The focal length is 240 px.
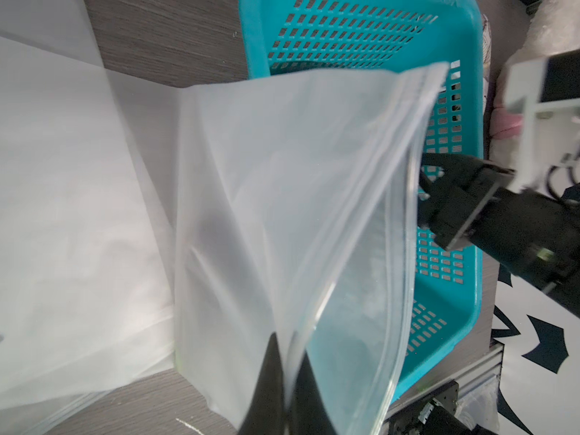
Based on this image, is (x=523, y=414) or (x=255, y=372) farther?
(x=523, y=414)

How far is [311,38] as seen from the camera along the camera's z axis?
0.21m

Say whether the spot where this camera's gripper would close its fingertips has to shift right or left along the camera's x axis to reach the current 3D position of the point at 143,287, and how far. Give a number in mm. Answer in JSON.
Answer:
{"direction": "left", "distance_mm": 126}

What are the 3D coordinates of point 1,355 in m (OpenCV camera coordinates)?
(-0.210, 0.094, 0.173)

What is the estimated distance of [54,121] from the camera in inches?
6.65

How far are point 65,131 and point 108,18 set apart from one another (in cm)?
8.8

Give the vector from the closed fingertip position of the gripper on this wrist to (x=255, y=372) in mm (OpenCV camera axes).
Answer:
(-21, 55, 77)

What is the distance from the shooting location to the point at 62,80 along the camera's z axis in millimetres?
168

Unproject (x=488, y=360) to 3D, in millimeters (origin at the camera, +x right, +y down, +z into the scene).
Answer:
(468, 316, 603)

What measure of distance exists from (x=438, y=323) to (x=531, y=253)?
0.561ft

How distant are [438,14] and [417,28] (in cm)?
1.9

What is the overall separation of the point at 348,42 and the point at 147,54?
0.18m

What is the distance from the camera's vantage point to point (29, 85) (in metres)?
0.16

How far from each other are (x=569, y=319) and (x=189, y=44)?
0.81m

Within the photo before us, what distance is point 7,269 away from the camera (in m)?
0.17

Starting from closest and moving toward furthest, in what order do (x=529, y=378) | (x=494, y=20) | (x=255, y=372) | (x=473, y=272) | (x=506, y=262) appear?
(x=255, y=372), (x=506, y=262), (x=473, y=272), (x=494, y=20), (x=529, y=378)

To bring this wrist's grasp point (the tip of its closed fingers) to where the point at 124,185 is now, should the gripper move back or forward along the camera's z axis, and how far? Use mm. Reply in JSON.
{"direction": "forward", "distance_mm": 98}

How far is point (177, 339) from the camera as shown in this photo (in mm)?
232

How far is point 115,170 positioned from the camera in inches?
7.51

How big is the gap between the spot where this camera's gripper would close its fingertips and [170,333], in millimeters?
183

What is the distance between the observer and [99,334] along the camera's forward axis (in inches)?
7.91

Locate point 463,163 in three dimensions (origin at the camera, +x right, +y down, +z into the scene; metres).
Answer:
(0.135, -0.040, 0.194)

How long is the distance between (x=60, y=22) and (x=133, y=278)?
18.7 cm

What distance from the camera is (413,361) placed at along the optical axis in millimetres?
275

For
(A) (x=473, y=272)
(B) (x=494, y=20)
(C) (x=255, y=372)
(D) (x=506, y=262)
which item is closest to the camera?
(C) (x=255, y=372)
